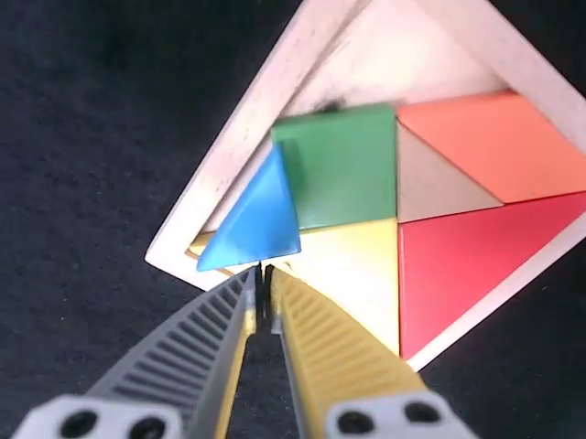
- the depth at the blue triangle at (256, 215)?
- Around 130 mm.
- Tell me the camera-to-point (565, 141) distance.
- The depth is 127 mm.
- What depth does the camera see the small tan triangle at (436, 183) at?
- Around 133 mm.
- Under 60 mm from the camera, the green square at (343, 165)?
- No.
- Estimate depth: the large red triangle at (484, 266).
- Roughly 152 mm from the viewpoint.
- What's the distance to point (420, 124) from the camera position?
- Roughly 122 mm.
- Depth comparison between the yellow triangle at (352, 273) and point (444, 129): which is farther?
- The more distant is the yellow triangle at (352, 273).
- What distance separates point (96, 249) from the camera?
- About 143 mm from the camera.
